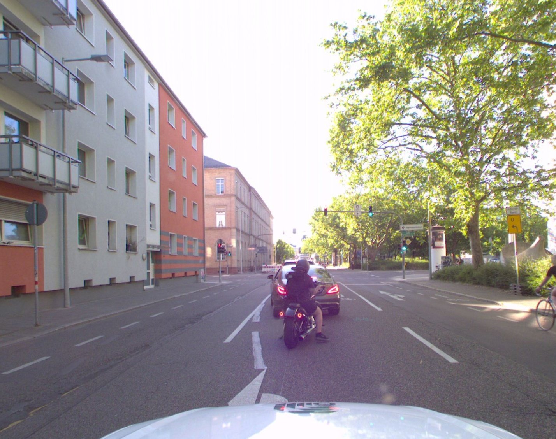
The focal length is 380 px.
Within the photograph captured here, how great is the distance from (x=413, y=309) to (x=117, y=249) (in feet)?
43.1

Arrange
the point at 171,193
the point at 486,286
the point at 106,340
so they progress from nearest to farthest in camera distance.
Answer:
the point at 106,340, the point at 486,286, the point at 171,193

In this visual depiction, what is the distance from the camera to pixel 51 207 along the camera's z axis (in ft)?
43.9

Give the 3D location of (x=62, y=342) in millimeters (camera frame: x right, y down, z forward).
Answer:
(-4512, 2576, 7997)

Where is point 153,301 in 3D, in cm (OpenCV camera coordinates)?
(-513, 340, 1571)

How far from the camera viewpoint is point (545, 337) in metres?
6.90

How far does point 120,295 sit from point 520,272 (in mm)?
17605

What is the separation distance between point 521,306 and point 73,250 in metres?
15.5

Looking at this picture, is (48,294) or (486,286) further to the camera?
(486,286)

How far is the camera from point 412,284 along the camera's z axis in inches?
920

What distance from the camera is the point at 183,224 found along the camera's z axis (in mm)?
26859

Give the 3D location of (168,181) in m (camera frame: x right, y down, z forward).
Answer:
(-6.77, -2.26, 24.60)

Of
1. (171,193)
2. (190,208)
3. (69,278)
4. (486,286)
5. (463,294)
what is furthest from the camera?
(190,208)

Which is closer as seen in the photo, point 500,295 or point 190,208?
point 500,295

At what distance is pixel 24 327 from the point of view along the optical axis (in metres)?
9.64

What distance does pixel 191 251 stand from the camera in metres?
28.4

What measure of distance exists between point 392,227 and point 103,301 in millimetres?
53631

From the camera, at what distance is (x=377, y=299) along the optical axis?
1416 centimetres

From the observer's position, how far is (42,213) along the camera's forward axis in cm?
1017

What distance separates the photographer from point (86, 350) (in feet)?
23.6

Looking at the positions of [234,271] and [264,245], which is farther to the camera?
[264,245]

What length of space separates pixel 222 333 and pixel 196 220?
2283 centimetres

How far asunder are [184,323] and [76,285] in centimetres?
667
